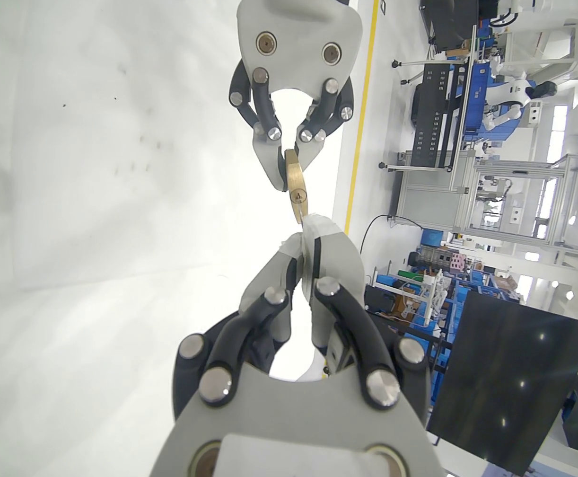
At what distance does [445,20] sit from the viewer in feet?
9.31

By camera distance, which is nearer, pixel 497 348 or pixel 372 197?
pixel 497 348

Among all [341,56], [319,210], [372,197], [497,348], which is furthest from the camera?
[372,197]

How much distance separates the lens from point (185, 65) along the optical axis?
23.6 centimetres

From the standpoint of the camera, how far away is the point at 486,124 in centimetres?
245.9

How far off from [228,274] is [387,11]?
2.98 meters

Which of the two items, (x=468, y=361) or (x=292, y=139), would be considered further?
(x=468, y=361)

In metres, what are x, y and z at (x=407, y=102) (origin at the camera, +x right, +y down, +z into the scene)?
(1.598, -1.815, 2.879)

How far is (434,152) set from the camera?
7.362 feet

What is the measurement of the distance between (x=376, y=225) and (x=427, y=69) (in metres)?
1.73

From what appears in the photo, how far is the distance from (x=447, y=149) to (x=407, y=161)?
632 mm

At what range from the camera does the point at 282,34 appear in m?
0.12

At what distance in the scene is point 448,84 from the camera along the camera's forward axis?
7.025 ft

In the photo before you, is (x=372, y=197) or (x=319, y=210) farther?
(x=372, y=197)

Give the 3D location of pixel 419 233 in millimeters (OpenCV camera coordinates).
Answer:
(3040, -116, 5135)

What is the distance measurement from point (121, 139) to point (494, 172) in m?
3.20

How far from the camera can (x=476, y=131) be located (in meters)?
2.02

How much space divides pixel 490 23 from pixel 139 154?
5084 mm

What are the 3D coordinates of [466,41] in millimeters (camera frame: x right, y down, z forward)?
(2868, -3181, 3226)

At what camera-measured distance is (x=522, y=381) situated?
1.51m

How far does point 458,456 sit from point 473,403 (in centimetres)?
141.8

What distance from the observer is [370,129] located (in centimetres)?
214.7

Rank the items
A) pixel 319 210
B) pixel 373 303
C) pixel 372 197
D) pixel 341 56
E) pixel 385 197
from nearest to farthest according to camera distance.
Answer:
pixel 341 56 → pixel 319 210 → pixel 373 303 → pixel 372 197 → pixel 385 197
